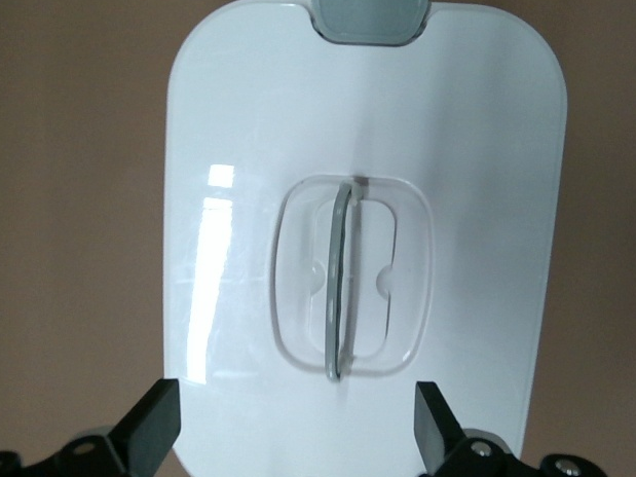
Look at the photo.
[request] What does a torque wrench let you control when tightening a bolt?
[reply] The amount of torque applied
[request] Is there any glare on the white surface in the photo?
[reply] Yes, a bright reflection on the left side.
[request] i need the depth for the box near (475, 154)
Use a full sentence.
[reply] The box near (475, 154) lies at roughly 229 mm from the camera.
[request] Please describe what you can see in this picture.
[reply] A glossy white plastic lid or panel with rounded corners and a grey handle in its middle sits against a plain brown background, with your two dark gripper fingers at the bottom.
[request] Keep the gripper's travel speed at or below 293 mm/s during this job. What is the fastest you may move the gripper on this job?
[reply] You may move it at up to 293 mm/s.
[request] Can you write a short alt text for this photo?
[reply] A robot gripper facing a shiny white plastic lid with a grey handle.
